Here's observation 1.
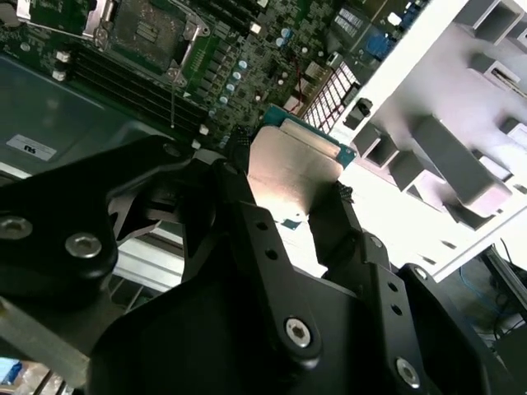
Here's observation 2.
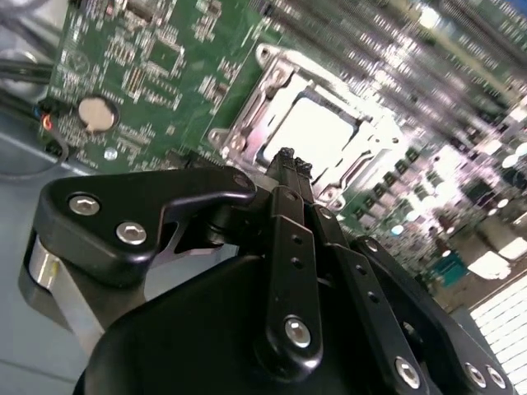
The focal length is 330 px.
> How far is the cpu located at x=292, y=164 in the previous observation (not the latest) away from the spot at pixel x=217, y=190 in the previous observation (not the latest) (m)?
Roughly 0.053 m.
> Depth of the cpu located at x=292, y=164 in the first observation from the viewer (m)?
Its depth is about 0.144 m.
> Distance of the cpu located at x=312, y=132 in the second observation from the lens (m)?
About 0.189 m.
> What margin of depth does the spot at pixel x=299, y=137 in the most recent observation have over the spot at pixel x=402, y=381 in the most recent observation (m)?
Around 0.129 m deeper.
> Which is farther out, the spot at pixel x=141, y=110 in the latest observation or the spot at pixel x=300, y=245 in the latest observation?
The spot at pixel x=141, y=110 in the latest observation, by depth.
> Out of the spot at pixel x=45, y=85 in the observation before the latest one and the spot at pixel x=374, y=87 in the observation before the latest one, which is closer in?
That's the spot at pixel x=374, y=87 in the observation before the latest one.
